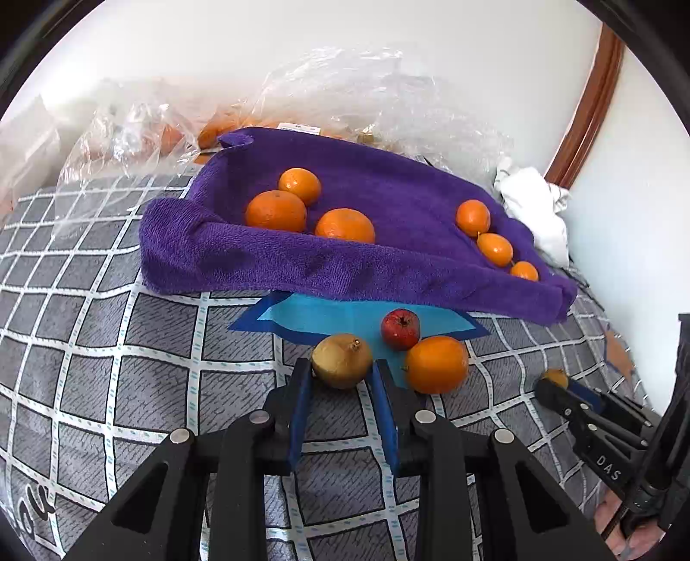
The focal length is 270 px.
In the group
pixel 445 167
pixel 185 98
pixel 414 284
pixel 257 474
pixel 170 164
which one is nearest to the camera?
pixel 257 474

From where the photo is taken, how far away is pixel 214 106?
23.4cm

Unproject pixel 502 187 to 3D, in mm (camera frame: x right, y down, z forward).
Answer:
(287, -200, 378)

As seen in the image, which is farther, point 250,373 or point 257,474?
point 250,373

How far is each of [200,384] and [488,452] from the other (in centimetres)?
11.7

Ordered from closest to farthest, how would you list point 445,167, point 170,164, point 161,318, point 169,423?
point 169,423, point 161,318, point 170,164, point 445,167

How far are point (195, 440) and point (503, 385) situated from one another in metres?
0.18

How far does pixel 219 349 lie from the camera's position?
0.12 m

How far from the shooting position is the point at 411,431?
0.241ft

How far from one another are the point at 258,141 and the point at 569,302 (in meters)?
0.39

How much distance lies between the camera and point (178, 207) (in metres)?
0.11

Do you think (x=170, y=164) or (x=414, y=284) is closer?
(x=414, y=284)

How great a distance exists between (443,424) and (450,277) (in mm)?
113

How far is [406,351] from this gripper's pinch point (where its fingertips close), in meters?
0.04

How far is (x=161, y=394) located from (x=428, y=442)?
0.352 ft

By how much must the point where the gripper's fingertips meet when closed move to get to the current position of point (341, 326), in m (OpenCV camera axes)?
(0.001, -0.019, 0.019)

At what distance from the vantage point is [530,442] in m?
0.12

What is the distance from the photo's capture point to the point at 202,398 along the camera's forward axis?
0.10m

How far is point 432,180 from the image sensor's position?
31.1cm

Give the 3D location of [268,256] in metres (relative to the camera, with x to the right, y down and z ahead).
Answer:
(-0.037, -0.022, 0.130)

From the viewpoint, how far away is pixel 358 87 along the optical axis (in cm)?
30.0

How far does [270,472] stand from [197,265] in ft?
0.34

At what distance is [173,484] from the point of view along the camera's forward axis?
4.5cm

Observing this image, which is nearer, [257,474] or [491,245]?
[257,474]

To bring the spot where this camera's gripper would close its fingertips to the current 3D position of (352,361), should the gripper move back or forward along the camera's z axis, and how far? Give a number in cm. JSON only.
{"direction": "back", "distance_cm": 1.9}

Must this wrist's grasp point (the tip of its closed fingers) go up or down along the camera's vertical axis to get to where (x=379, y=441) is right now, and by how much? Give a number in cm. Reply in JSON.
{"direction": "down", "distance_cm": 3.1}

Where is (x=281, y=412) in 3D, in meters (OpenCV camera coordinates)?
(-0.020, 0.037, 0.081)
